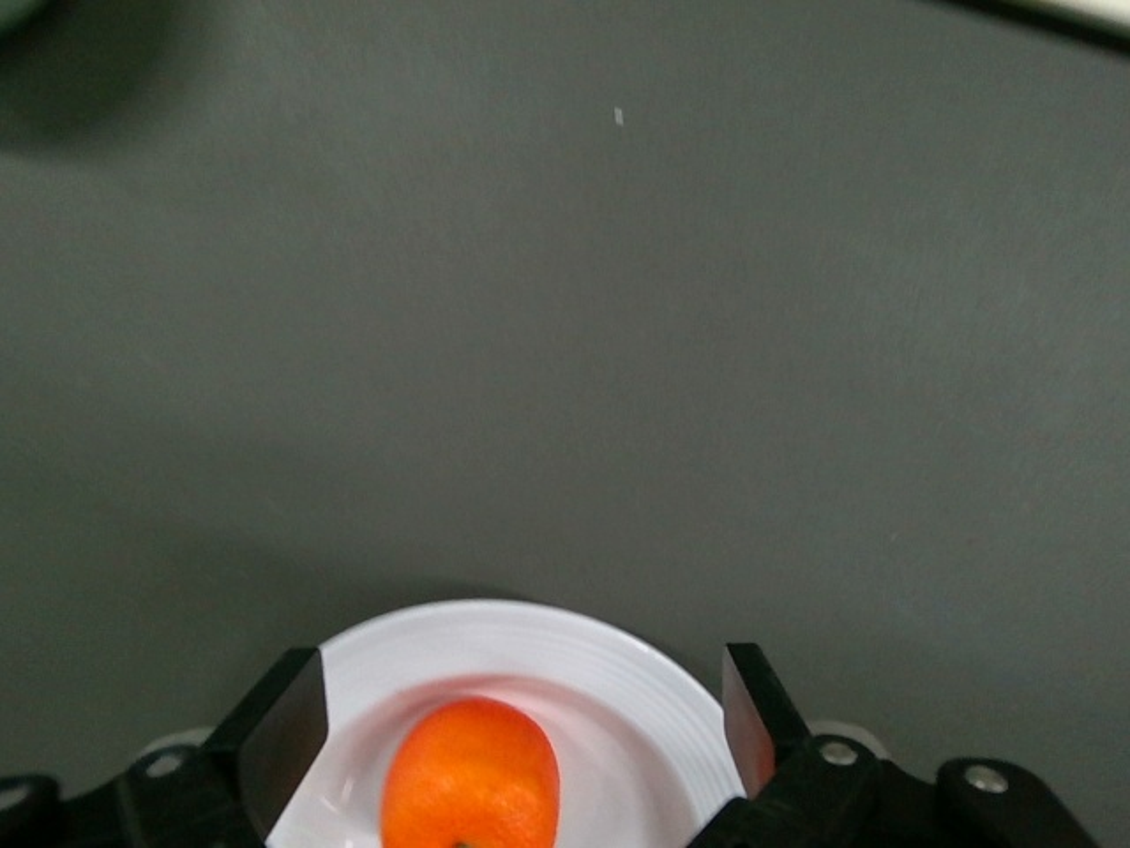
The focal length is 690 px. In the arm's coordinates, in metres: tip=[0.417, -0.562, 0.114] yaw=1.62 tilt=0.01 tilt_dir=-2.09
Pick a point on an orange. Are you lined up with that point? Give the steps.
Orange: pixel (468, 776)
Going straight down, the gripper lands at: (548, 559)
Offset right in the image: about -0.027 m
Offset up in the image: about -0.063 m
Image right, in the arm's axes = (cos(yaw), sin(yaw)) = (cos(1.62), sin(1.62)) = (-0.049, 0.999)
Image up, in the arm's axes = (-sin(yaw), cos(yaw)) = (-0.999, -0.049)
Move = offset right * image right + offset up * image up = -0.027 * (-0.049, 0.999) + (-0.063) * (-0.999, -0.049) = (0.064, -0.024) m
New position = tip + move = (0.417, -0.562) + (0.064, -0.024) = (0.481, -0.586) m
Distance to move = sqrt(0.064^2 + (-0.024)^2) = 0.068 m
Lined up (within 0.02 m)? 0.068 >= 0.02, so no
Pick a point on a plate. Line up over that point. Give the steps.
Plate: pixel (583, 681)
Going straight down, the gripper lands at: (548, 559)
Offset right in the image: about 0.014 m
Offset up in the image: about -0.041 m
Image right, in the arm's axes = (cos(yaw), sin(yaw)) = (cos(1.62), sin(1.62)) = (-0.049, 0.999)
Image up, in the arm's axes = (-sin(yaw), cos(yaw)) = (-0.999, -0.049)
Move = offset right * image right + offset up * image up = 0.014 * (-0.049, 0.999) + (-0.041) * (-0.999, -0.049) = (0.040, 0.016) m
New position = tip + move = (0.417, -0.562) + (0.040, 0.016) = (0.457, -0.546) m
Distance to move = sqrt(0.040^2 + 0.016^2) = 0.043 m
Already lined up (within 0.02 m)? 0.043 >= 0.02, so no
